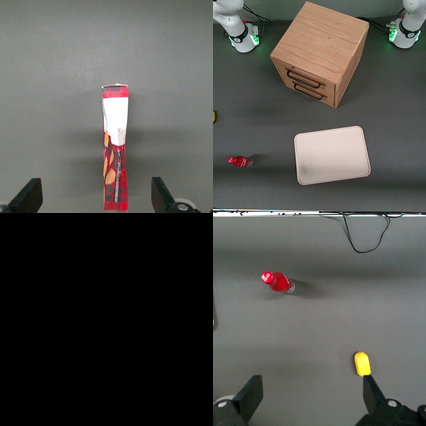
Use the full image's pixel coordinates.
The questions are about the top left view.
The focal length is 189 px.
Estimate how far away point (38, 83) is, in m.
0.392
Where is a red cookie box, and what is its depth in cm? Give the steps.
Location: (116, 151)
Endpoints: (115, 84), (117, 210)
Apparent size = √((117 - 115)² + (210 - 84)²) = 126 px
True size ≈ 20.9 cm
Distance = focal length × true size / apparent size = 189 × 20.9 / 126 = 31.3 cm
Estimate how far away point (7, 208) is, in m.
0.105
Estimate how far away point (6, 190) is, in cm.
42.5
